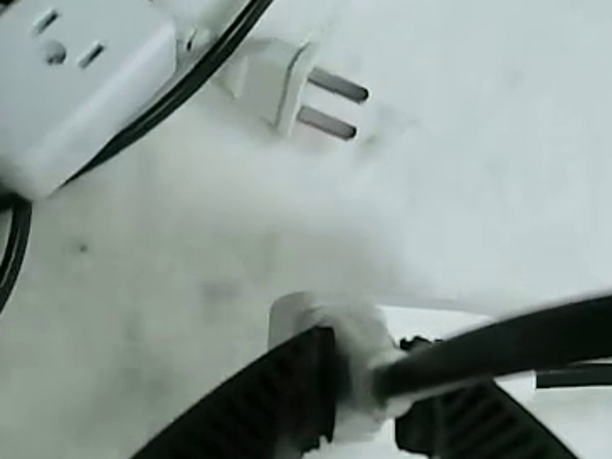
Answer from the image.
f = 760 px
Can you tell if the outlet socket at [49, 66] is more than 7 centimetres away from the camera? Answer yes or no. yes
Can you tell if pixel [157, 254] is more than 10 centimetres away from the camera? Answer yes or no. yes
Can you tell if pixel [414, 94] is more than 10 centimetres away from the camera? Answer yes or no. yes
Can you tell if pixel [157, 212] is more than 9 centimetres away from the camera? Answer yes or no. yes
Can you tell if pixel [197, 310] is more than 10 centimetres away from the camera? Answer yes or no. yes
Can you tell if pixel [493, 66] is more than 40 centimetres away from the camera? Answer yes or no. no
